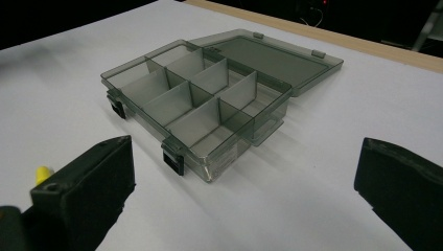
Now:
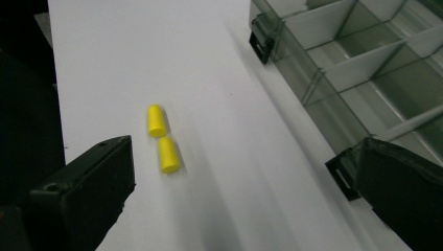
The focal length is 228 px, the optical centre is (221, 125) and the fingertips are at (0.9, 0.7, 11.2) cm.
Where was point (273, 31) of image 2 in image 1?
[117, 97]
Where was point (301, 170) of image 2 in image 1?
[151, 171]
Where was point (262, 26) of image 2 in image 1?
[111, 96]
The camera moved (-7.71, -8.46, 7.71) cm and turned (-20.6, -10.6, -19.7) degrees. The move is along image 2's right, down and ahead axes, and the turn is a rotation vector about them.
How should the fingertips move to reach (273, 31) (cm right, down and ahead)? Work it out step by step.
Match in image 1: (117, 97)
Lens distortion: small
Without the rotation = (117, 97) rotated by (20.6, 10.6, 19.7) degrees = (184, -19)
Parallax in x = 184 − 273 = -89 px
Pixels from centre = 184 − 221 = -37 px
Depth = (focal length × move right − pixels from centre × move ahead) ÷ parallax = (228 × (-7.71) − (-37) × 7.71) ÷ (-89) = (-1757.88 − (-285.27)) ÷ (-89) = -1472.61 ÷ (-89) = 16.5 cm
Right of the camera = (x − centre x) × depth ÷ focal length = (273 − 221) × 16.5 ÷ 228 = 3.8 cm
Down from the camera = (y − centre y) × depth ÷ focal length = (31 − 125) × 16.5 ÷ 228 = -6.8 cm
Offset = (right, down, depth) − fingertips = (3.8, -6.8, 16.5) − (0.9, 0.7, 11.2) = (2.9, -7.5, 5.3) cm
Is that point where the fingertips would close? no
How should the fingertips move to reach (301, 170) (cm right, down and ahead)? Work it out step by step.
Match in image 1: (151, 171)
Lens distortion: small
Without the rotation = (151, 171) rotated by (20.6, 10.6, 19.7) degrees = (197, 71)
Parallax in x = 197 − 301 = -104 px
Pixels from centre = 197 − 221 = -24 px
Depth = (focal length × move right − pixels from centre × move ahead) ÷ parallax = (228 × (-7.71) − (-24) × 7.71) ÷ (-104) = (-1757.88 − (-185.04)) ÷ (-104) = -1572.84 ÷ (-104) = 15.1 cm
Right of the camera = (x − centre x) × depth ÷ focal length = (301 − 221) × 15.1 ÷ 228 = 5.3 cm
Down from the camera = (y − centre y) × depth ÷ focal length = (170 − 125) × 15.1 ÷ 228 = 3.0 cm
Offset = (right, down, depth) − fingertips = (5.3, 3.0, 15.1) − (0.9, 0.7, 11.2) = (4.4, 2.3, 3.9) cm
Is that point where the fingertips would close? no
